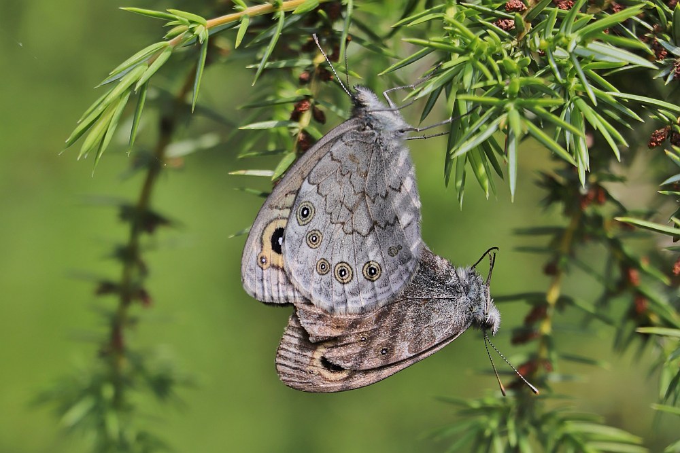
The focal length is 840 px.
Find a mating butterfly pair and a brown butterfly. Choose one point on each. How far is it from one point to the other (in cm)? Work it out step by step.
Mating butterfly pair: at (358, 260), depth ~ 10.5 cm
Brown butterfly: at (386, 331), depth ~ 10.0 cm
Offset in the image plane ~ 0.9 cm
Depth offset = 10.5 - 10.0 = 0.5 cm
Total distance = sqrt(offset in the image plane**2 + depth offset**2) = sqrt(0.9**2 + 0.5**2) = 1.0 cm
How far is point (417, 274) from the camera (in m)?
0.10
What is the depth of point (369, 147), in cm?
10.7
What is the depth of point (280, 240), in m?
0.10
